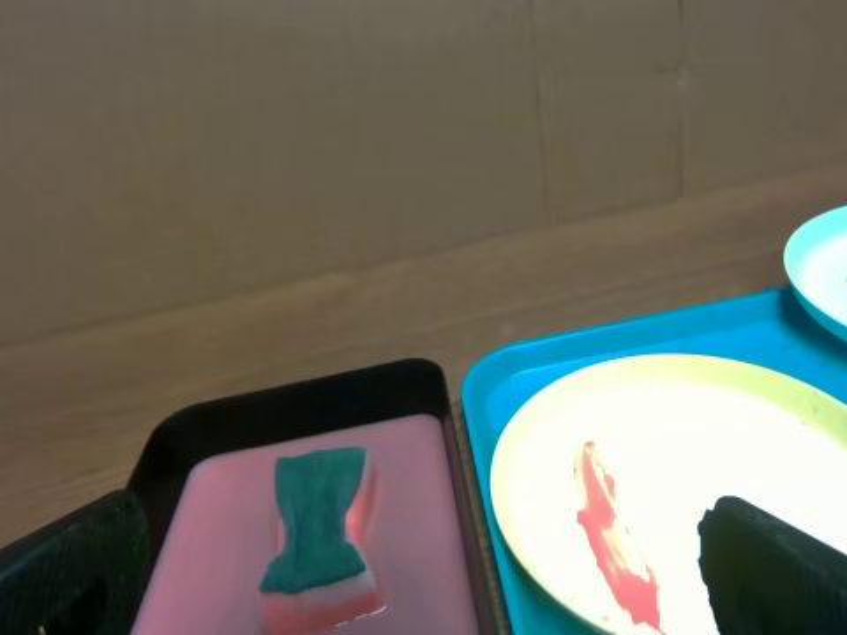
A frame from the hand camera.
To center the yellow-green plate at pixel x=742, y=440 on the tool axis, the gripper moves 7 inches right and 5 inches down.
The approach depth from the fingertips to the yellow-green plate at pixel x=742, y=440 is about 7 inches.
